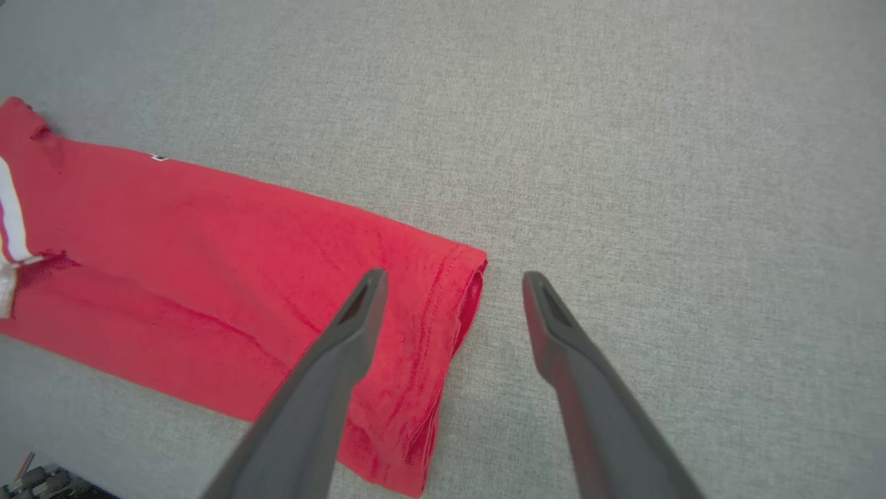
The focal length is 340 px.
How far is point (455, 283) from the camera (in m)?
0.16
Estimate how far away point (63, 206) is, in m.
0.23
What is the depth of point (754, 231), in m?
0.18
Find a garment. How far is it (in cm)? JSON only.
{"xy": [185, 265], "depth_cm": 20.2}
